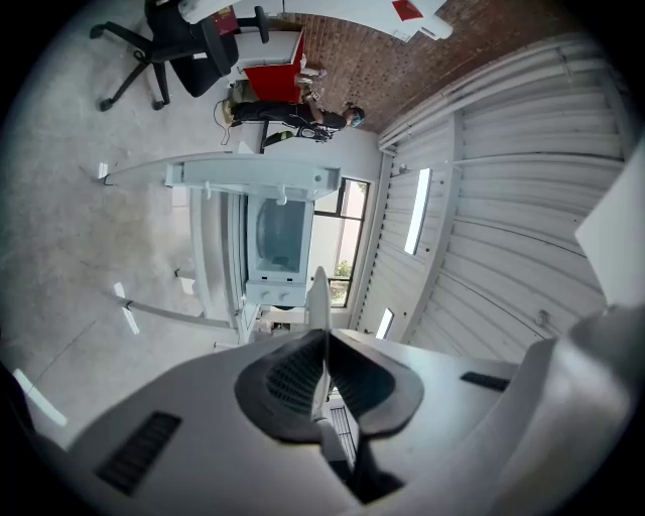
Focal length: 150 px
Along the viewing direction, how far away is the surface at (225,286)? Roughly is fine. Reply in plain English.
From the viewpoint of this photo, the surface at (225,286) is 48 centimetres away.
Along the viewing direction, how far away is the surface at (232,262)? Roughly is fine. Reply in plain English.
From the viewpoint of this photo, the surface at (232,262) is 46 centimetres away.
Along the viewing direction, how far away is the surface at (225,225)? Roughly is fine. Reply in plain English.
From the viewpoint of this photo, the surface at (225,225) is 43 centimetres away.
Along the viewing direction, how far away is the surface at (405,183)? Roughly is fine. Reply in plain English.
From the viewpoint of this photo, the surface at (405,183) is 259 centimetres away.
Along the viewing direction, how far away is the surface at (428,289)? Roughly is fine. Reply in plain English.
From the viewpoint of this photo, the surface at (428,289) is 182 centimetres away.
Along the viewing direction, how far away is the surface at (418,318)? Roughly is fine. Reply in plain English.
From the viewpoint of this photo, the surface at (418,318) is 197 centimetres away.
